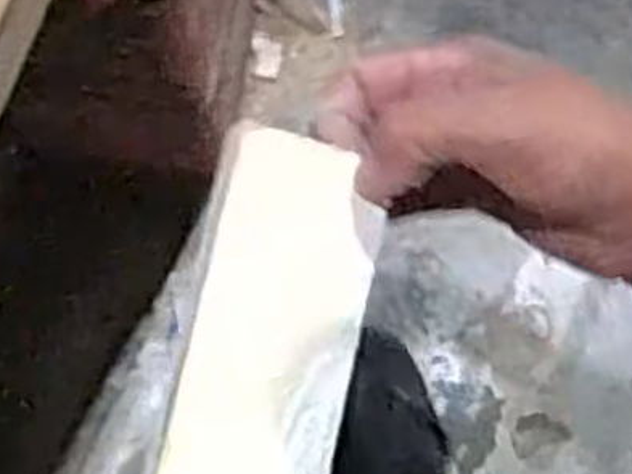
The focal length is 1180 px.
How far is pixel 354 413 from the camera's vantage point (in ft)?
4.07

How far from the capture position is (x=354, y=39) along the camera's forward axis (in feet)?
4.40

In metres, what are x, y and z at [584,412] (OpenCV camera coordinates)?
(0.274, 0.178, 1.250)

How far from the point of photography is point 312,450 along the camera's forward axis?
1.204 ft

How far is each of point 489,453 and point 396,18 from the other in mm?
488

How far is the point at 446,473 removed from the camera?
1213 mm

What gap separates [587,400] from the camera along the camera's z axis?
125.0 centimetres

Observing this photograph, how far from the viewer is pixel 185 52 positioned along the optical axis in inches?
35.72

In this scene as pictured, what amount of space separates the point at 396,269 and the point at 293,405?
3.002ft

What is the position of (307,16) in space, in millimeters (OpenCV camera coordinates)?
(-9, -253, 1347)

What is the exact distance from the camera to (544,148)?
35.2 cm

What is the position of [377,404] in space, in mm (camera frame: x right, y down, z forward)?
(62, 170, 1232)

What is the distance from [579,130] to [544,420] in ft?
3.08

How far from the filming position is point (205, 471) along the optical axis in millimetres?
356

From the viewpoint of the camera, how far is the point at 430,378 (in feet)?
4.13

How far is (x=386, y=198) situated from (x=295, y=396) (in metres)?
0.07

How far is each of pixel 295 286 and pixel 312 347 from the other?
0.02m
